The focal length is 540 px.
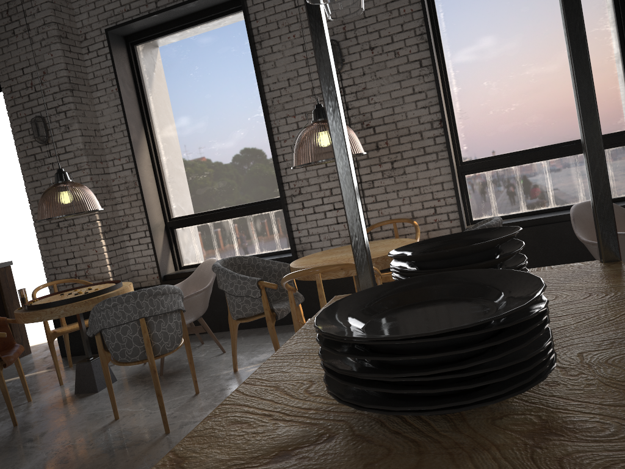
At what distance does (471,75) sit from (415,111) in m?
0.64

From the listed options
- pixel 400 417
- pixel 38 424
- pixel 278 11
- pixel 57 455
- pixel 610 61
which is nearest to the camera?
pixel 400 417

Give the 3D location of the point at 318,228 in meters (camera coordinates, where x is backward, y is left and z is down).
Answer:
(-5.27, -0.06, 0.05)

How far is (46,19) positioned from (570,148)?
5226 millimetres

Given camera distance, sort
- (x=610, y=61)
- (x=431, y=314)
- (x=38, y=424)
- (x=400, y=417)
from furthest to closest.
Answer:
(x=610, y=61)
(x=38, y=424)
(x=431, y=314)
(x=400, y=417)

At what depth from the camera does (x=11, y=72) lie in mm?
5751

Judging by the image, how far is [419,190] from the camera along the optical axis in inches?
194

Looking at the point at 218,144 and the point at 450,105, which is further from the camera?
the point at 218,144

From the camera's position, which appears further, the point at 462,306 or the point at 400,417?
the point at 462,306

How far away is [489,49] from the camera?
4.86 meters

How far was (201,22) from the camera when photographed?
5.65 m

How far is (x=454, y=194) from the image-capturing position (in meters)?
4.83

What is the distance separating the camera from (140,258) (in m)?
5.97

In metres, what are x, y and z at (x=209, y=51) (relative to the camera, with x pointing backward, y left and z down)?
(-5.71, 1.09, -1.81)

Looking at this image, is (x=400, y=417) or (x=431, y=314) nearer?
(x=400, y=417)

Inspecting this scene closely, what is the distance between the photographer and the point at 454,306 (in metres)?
0.76

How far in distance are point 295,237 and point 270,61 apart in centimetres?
172

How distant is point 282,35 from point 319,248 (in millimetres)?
2073

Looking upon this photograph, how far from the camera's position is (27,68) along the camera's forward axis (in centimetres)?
568

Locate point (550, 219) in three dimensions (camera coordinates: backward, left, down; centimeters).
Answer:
(-458, -201, -3)

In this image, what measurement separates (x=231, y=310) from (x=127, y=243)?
96.7 inches

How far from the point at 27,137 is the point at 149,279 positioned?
200 centimetres

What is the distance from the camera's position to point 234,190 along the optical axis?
5.83 meters
